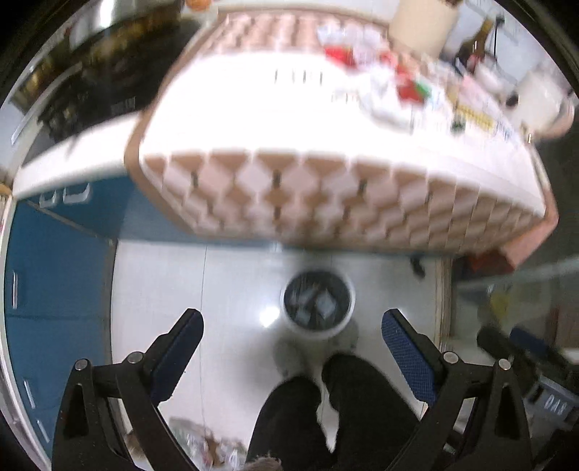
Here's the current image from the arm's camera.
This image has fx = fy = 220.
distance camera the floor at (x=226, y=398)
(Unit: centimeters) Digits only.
82.1
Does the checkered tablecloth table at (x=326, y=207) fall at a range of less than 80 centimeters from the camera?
Yes.
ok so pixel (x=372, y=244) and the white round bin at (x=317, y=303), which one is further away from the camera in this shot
white round bin at (x=317, y=303)
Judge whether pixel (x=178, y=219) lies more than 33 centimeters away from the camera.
Yes.
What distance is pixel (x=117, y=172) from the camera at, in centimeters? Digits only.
29.5
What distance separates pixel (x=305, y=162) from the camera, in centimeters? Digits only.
27.0
